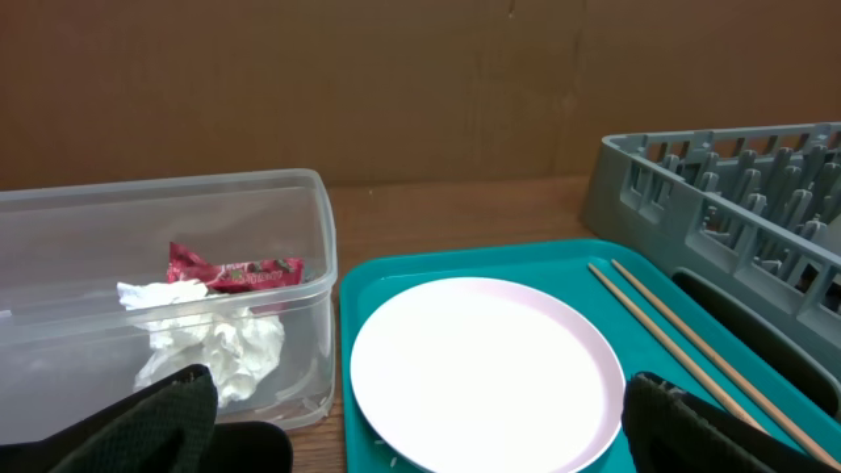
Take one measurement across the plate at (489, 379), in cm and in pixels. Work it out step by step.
Physical size ≈ 18.3 cm
Edges: (350, 375), (623, 375)
Size in the image = 623 - 350 = 273 px
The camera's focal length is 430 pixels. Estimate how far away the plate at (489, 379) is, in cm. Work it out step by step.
Distance = focal length × physical size / size in the image = 430 × 18.3 / 273 = 28.8 cm
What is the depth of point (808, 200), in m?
0.490
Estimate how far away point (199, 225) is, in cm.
37.3
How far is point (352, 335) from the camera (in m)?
0.343
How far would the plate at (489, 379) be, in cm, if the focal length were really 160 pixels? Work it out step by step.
Distance = focal length × physical size / size in the image = 160 × 18.3 / 273 = 10.7 cm
